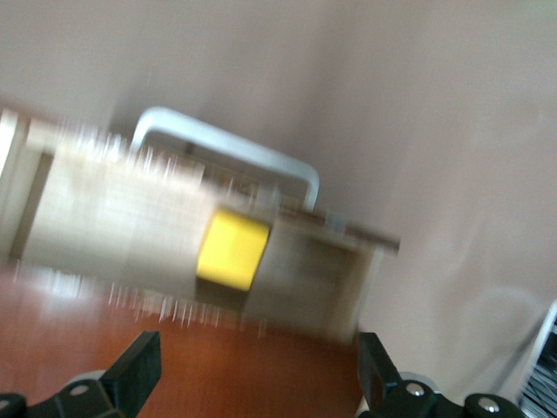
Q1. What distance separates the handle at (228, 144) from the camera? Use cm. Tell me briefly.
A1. In camera coordinates, the handle at (228, 144) has a depth of 44 cm.

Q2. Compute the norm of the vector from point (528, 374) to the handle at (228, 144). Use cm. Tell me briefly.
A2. Point (528, 374) and the handle at (228, 144) sit about 69 cm from each other.

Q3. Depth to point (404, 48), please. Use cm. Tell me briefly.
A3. From the lens, point (404, 48) is about 48 cm away.

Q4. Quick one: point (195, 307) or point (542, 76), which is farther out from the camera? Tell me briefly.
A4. Seen from the camera, of point (542, 76) and point (195, 307) the further one is point (542, 76).

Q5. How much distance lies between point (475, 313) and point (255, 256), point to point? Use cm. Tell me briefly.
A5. Taking depth into account, point (475, 313) and point (255, 256) are 47 cm apart.

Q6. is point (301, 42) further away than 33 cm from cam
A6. Yes.

